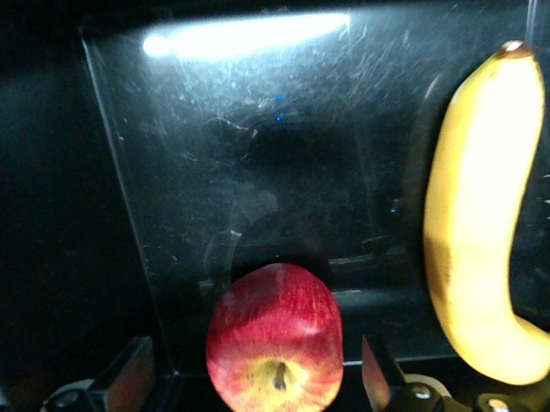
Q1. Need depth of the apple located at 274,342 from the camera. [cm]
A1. 15 cm

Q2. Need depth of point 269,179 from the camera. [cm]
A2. 19 cm

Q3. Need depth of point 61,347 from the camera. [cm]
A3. 14 cm

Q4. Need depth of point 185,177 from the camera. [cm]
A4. 19 cm

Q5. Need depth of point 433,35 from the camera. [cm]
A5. 16 cm

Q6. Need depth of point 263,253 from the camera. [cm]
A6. 20 cm

